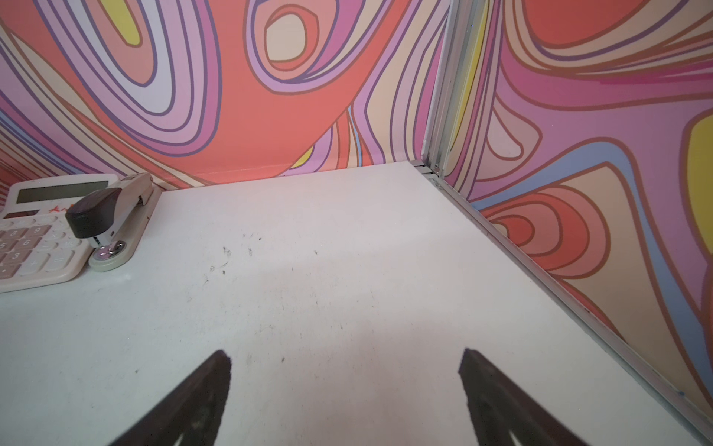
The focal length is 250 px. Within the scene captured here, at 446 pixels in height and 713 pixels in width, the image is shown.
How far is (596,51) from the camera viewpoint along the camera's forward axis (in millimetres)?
235

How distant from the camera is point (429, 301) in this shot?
230 mm

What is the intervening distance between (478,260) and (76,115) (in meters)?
0.547

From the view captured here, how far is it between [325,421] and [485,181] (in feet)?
1.244

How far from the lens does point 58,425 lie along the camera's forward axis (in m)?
0.160

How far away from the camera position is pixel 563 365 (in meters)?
0.185

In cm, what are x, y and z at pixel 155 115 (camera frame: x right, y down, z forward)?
(-27.2, -14.7, 36.4)

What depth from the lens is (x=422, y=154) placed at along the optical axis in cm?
48.9

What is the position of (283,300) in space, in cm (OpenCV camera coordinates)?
(-5.4, 6.8, 23.2)

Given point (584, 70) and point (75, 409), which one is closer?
point (75, 409)

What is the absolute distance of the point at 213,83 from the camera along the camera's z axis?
36.1cm

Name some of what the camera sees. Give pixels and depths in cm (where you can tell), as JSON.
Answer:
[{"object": "calculator", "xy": [34, 231]}, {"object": "stapler", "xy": [112, 220], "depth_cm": 25.8}]

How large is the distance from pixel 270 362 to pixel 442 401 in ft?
0.412

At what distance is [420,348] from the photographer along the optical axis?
19.7 cm

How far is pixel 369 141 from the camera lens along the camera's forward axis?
45.5 cm

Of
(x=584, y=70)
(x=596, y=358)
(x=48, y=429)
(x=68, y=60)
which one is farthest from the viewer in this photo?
(x=68, y=60)

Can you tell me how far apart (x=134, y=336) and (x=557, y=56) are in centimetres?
48.1

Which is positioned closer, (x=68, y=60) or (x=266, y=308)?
(x=266, y=308)
